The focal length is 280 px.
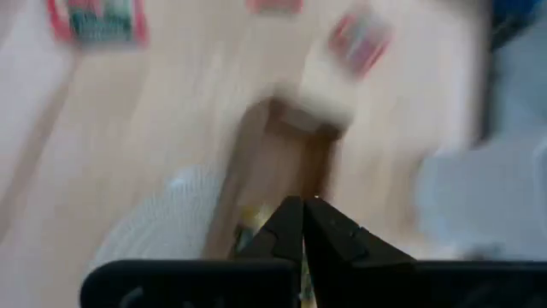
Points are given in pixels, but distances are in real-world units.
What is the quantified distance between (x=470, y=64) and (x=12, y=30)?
0.546m

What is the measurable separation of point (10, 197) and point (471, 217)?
0.387 m

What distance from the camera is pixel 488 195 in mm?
256

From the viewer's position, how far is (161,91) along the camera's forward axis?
0.751 ft

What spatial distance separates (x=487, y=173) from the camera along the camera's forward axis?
10.25 inches

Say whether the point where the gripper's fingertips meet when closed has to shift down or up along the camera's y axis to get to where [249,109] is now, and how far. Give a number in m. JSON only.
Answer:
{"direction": "up", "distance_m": 0.062}

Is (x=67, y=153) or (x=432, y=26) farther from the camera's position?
(x=432, y=26)

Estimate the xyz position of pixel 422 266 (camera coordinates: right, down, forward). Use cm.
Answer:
(1.9, 1.4, 3.5)

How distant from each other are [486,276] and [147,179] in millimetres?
221

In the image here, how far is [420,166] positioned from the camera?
331 mm

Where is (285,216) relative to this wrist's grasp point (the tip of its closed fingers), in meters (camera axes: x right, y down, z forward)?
(-0.008, 0.000, -0.027)

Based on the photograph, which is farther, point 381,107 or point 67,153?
point 381,107

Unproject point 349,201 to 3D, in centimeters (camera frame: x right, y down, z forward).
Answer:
(8.2, 5.1, 30.8)

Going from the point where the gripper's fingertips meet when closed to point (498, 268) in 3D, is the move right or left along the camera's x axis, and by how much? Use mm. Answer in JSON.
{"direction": "right", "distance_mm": 18}

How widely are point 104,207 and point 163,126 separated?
0.247 feet

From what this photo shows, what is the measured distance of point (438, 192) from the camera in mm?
303

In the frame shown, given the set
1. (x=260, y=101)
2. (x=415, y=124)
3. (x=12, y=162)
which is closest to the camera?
(x=12, y=162)

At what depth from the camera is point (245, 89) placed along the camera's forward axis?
0.859ft

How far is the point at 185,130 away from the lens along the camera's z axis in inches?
9.24

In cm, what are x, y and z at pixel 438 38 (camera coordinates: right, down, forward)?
(23.8, -17.1, 40.1)

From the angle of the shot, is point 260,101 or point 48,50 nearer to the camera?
point 48,50

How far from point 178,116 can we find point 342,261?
0.674 ft

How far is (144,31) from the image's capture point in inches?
8.90

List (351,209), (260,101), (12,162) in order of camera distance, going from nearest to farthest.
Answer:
1. (12,162)
2. (260,101)
3. (351,209)

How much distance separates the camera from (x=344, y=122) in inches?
12.29

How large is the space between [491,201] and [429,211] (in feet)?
0.245

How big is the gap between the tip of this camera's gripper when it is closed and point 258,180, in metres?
0.146
